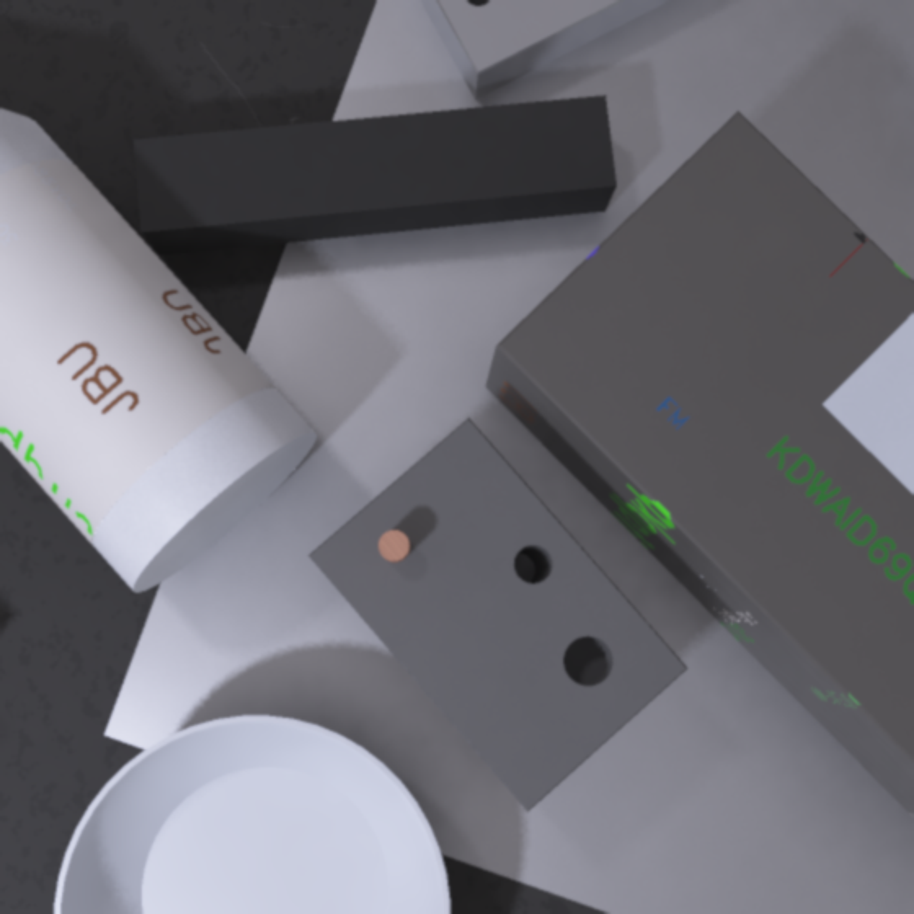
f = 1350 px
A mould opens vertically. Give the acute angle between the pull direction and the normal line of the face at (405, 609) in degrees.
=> 0°.
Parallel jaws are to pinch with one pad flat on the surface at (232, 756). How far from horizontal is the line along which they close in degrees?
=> 39°.
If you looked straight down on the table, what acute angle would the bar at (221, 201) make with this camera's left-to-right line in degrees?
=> 6°.
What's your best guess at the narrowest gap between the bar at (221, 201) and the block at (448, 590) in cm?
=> 6.1 cm.
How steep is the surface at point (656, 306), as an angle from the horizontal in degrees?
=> 0°.
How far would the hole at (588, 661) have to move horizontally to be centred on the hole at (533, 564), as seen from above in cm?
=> 2.5 cm.
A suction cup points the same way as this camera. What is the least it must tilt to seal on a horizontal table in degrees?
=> 6°.
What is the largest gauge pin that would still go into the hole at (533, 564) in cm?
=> 0.9 cm.
